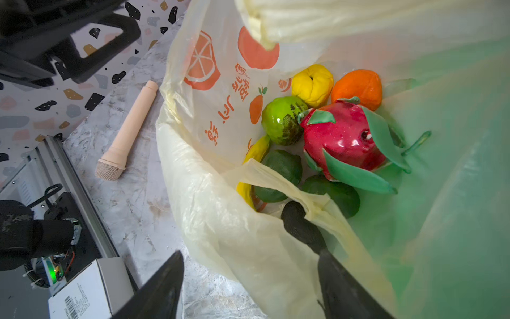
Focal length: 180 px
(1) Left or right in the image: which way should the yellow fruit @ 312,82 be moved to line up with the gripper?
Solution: left
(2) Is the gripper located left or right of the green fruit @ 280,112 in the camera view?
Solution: left
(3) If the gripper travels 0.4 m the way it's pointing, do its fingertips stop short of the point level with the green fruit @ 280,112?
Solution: Nope
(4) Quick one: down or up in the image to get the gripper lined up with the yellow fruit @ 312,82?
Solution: up
